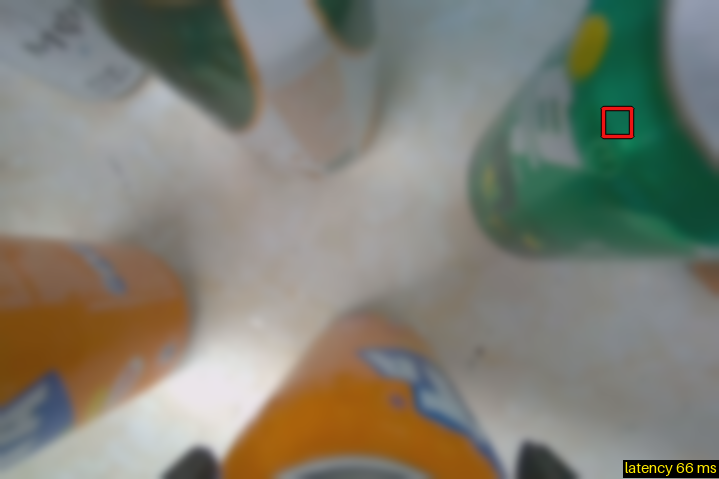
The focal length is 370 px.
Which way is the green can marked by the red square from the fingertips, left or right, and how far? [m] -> 0.042 metres right
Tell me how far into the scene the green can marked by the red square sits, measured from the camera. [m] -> About 0.063 metres
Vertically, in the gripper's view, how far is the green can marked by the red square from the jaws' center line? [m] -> 0.077 metres up
